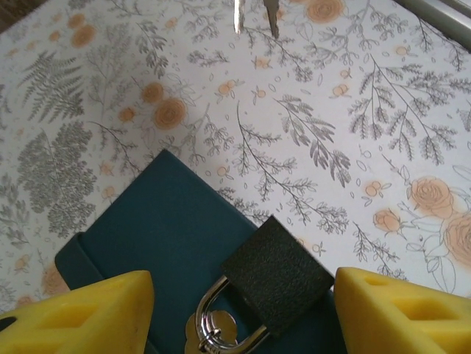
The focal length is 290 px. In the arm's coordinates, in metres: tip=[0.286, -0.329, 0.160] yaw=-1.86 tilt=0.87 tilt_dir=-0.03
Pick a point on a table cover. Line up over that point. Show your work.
Table cover: at (331, 147)
Going straight down, the gripper lands at: (248, 283)
Error right in the image ~ 0.040 m
Error up in the image ~ 0.113 m
Image right, in the arm's axes = (cos(yaw), sin(yaw)) = (cos(-1.86), sin(-1.86)) = (-0.285, -0.958)
Image up, in the arm's axes = (-sin(yaw), cos(yaw)) = (0.958, -0.285)
Move = error right * image right + error up * image up = 0.040 * (-0.285, -0.958) + 0.113 * (0.958, -0.285) = (0.097, -0.071) m
New position = tip + move = (0.286, -0.329) + (0.097, -0.071) = (0.383, -0.400) m
Distance to move = sqrt(0.097**2 + (-0.071)**2) = 0.120 m
Lined up before the move (within 0.02 m)? 0.120 >= 0.02, so no
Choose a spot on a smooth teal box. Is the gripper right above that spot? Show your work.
Smooth teal box: at (162, 228)
Going straight down, the gripper lands at: (248, 283)
Error right in the image ~ -0.041 m
Error up in the image ~ 0.023 m
Image right, in the arm's axes = (cos(yaw), sin(yaw)) = (cos(-1.86), sin(-1.86)) = (-0.285, -0.958)
Image up, in the arm's axes = (-sin(yaw), cos(yaw)) = (0.958, -0.285)
Move = error right * image right + error up * image up = -0.041 * (-0.285, -0.958) + 0.023 * (0.958, -0.285) = (0.034, 0.033) m
New position = tip + move = (0.286, -0.329) + (0.034, 0.033) = (0.320, -0.296) m
Distance to move = sqrt(0.034**2 + 0.033**2) = 0.047 m
Lined up (within 0.02 m)? 0.047 >= 0.02, so no
